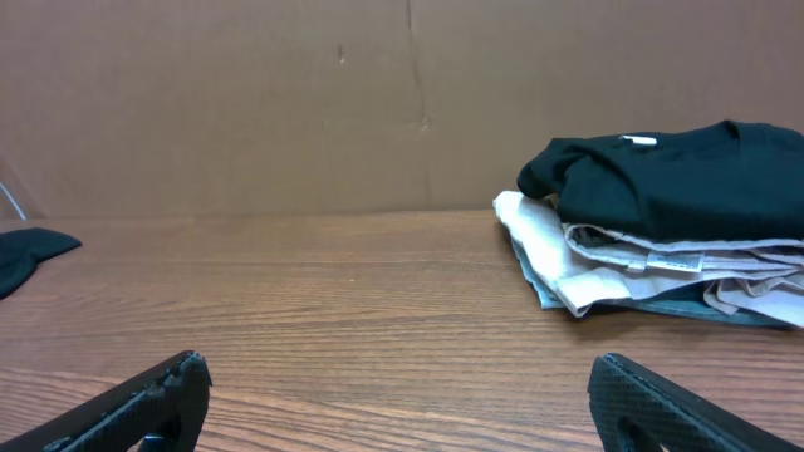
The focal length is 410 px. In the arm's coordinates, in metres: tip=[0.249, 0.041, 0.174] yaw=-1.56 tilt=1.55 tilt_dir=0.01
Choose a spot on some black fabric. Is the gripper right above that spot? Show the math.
Black fabric: pixel (707, 186)
Spot straight below the gripper: below the picture
Error right in the picture ≈ 0.232 m
Error up in the picture ≈ 0.226 m
Picture right, in the arm's axes = (cos(yaw), sin(yaw)) = (cos(-1.56), sin(-1.56)) = (0.011, -1.000)
Picture up, in the arm's axes = (-sin(yaw), cos(yaw)) = (1.000, 0.011)
Move = error right · picture right + error up · picture up = 0.232 · (0.011, -1.000) + 0.226 · (1.000, 0.011) = (0.229, -0.230) m
New position = tip + move = (0.249, 0.041) + (0.229, -0.230) = (0.478, -0.189) m
Length of the move = √(0.229² + (-0.230)²) = 0.325 m
Lined up (within 0.02 m)? 0.325 ≥ 0.02, so no
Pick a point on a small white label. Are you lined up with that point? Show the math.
Small white label: pixel (671, 261)
Spot straight below the gripper: below the picture
Error right in the picture ≈ 0.202 m
Error up in the picture ≈ 0.206 m
Picture right, in the arm's axes = (cos(yaw), sin(yaw)) = (cos(-1.56), sin(-1.56)) = (0.011, -1.000)
Picture up, in the arm's axes = (-sin(yaw), cos(yaw)) = (1.000, 0.011)
Move = error right · picture right + error up · picture up = 0.202 · (0.011, -1.000) + 0.206 · (1.000, 0.011) = (0.208, -0.200) m
New position = tip + move = (0.249, 0.041) + (0.208, -0.200) = (0.457, -0.159) m
Length of the move = √(0.208² + (-0.200)²) = 0.289 m
Lined up (within 0.02 m)? 0.289 ≥ 0.02, so no
